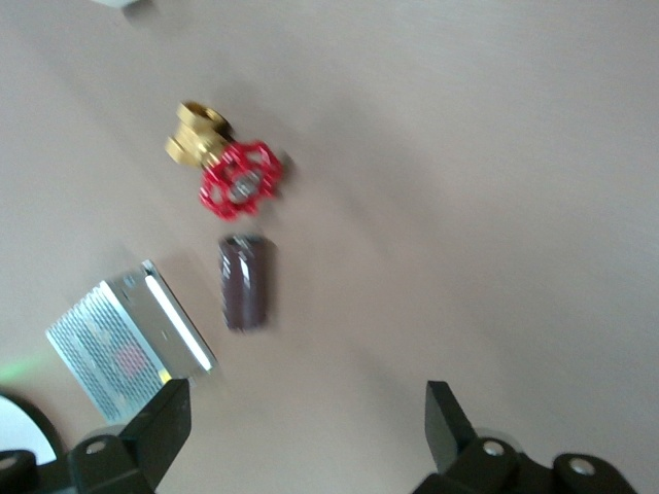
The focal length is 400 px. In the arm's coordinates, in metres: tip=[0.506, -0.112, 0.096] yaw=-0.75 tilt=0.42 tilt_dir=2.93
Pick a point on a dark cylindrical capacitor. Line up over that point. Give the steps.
Dark cylindrical capacitor: at (243, 252)
Spot straight below the gripper: (373, 303)
Gap right in the image ≈ -0.082 m
Gap up in the image ≈ 0.032 m
Image right, in the arm's axes = (cos(yaw), sin(yaw)) = (cos(-0.75), sin(-0.75)) = (0.732, -0.682)
Image up, in the arm's axes = (-sin(yaw), cos(yaw)) = (0.682, 0.732)
Move = gap right · image right + gap up · image up = -0.082 · (0.732, -0.682) + 0.032 · (0.682, 0.732) = (-0.038, 0.079) m
Target = tip + move = (0.506, -0.112) + (-0.038, 0.079) = (0.468, -0.033) m
Distance to move = √((-0.038)² + 0.079²) = 0.088 m
Already lined up (within 0.02 m)? 0.088 ≥ 0.02, so no
